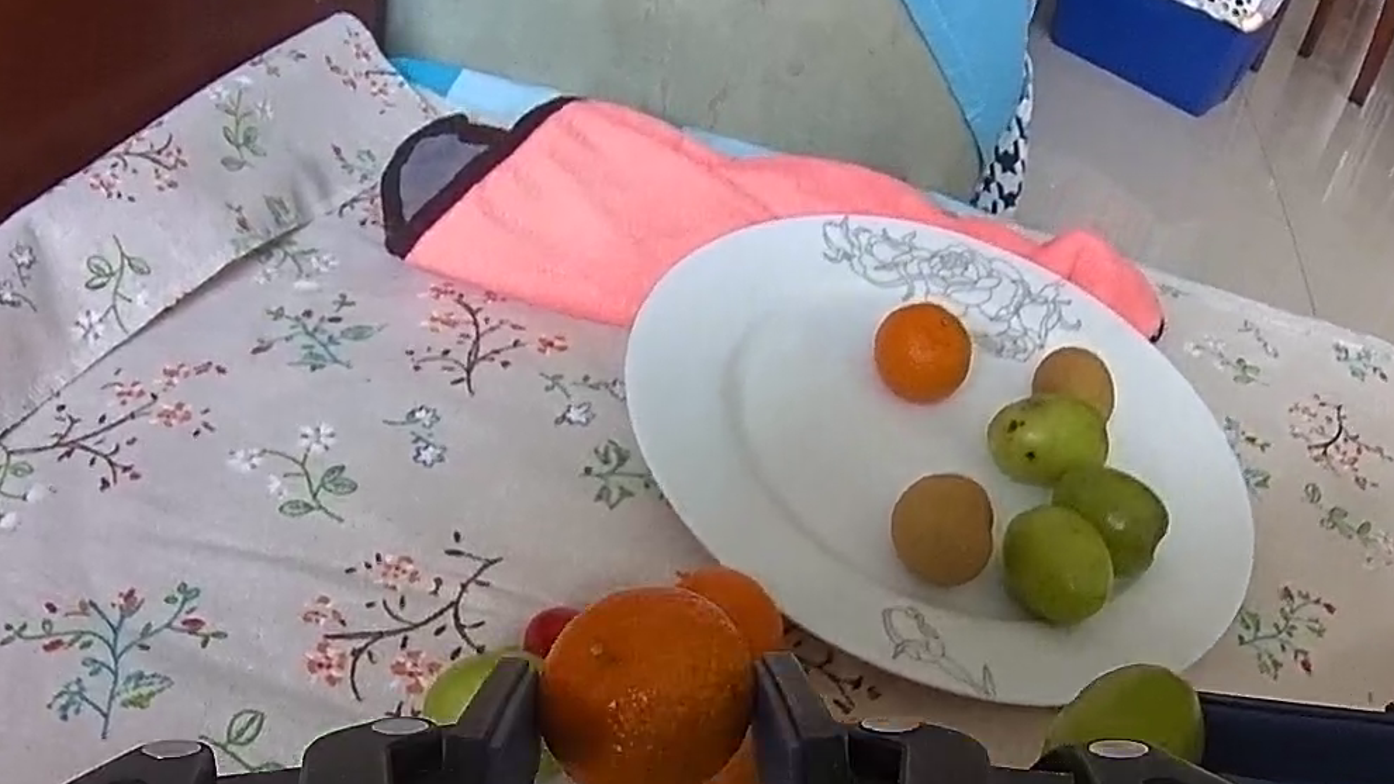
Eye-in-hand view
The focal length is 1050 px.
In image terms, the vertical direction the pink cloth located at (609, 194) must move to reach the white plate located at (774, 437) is down.
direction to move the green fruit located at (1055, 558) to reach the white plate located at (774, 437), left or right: left
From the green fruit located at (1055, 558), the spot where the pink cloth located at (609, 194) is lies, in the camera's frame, 12.1 centimeters left, 11.7 centimeters up and 11.0 centimeters forward.
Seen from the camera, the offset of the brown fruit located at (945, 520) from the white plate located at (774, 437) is 4.0 centimeters right, 2.1 centimeters down and 4.5 centimeters back.
